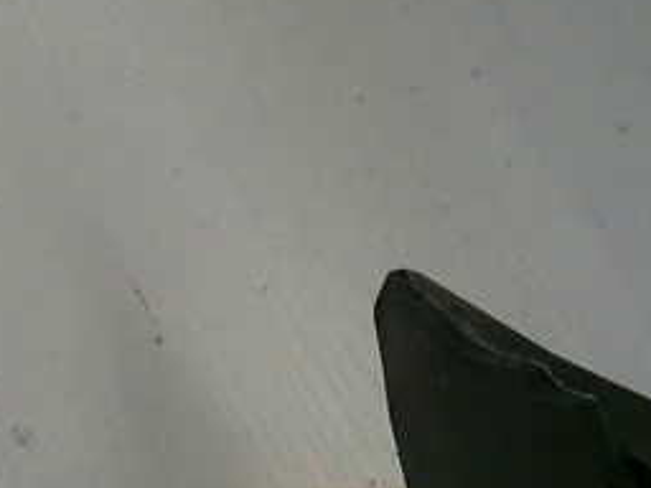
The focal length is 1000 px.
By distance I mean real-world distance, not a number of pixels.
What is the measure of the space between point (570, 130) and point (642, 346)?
6.8 centimetres

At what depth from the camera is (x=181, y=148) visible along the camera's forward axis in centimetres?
30.7

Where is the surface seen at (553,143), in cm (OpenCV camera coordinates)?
(6.9, -3.2, 32.5)

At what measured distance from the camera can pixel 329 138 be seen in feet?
1.033

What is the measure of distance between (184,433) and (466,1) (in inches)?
6.50

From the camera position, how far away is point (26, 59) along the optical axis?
30.7cm

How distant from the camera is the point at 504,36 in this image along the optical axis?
33.1 cm

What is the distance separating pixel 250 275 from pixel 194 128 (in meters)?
0.050

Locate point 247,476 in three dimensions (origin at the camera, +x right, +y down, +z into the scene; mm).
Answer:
(-23, 66, 287)

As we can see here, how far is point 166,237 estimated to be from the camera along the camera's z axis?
300mm

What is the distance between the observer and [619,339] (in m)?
0.313

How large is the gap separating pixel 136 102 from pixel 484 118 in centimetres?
10.9

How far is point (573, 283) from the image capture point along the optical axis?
31.5 centimetres

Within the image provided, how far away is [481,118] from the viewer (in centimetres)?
32.3

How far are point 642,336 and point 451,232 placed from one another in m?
0.062

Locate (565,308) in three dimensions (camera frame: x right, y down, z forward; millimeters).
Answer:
(69, 19, 312)

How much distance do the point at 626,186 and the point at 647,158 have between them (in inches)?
0.46

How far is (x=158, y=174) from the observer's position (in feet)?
0.999
